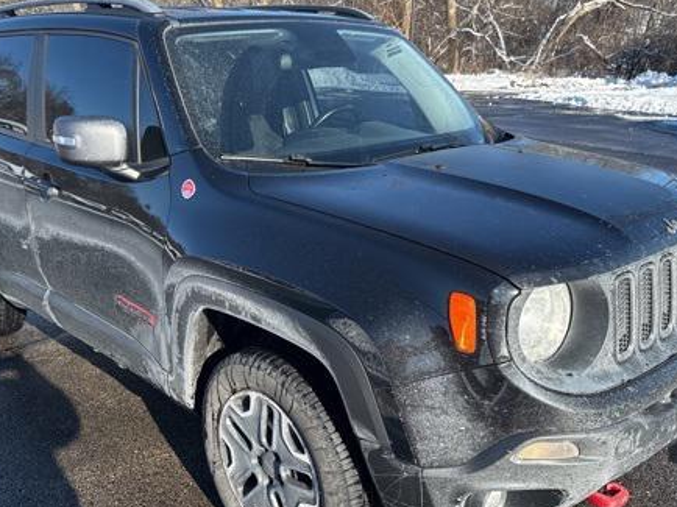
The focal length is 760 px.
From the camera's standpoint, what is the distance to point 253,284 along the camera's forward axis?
2.44 m

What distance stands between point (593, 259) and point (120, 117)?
6.41 feet

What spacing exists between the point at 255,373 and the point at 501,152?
1428 millimetres

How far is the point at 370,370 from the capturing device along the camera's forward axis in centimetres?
216

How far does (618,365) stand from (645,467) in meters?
1.27

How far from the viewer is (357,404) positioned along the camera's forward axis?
2219 millimetres

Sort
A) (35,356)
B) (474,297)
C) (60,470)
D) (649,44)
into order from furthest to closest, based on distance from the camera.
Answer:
(649,44)
(35,356)
(60,470)
(474,297)

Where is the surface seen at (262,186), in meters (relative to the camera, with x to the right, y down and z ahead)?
(-0.27, -0.23, 2.65)

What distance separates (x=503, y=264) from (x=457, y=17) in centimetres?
3950

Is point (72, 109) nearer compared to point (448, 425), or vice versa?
point (448, 425)

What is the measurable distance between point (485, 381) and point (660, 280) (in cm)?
77

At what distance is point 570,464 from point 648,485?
1278mm

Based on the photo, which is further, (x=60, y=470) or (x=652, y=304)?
(x=60, y=470)

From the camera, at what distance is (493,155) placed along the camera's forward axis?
312 cm

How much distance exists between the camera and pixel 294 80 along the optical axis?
11.0ft

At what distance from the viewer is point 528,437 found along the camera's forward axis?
2095 mm

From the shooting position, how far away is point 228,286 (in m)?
2.53

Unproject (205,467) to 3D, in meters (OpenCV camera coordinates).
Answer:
(-0.61, 0.97, 3.38)

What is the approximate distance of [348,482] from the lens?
2.35 meters

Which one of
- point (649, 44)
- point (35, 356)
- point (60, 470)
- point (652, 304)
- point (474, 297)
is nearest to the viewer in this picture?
point (474, 297)

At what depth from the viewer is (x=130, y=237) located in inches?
117

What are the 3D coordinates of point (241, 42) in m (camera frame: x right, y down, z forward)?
(-0.42, -0.90, 3.27)

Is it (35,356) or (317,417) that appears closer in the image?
(317,417)
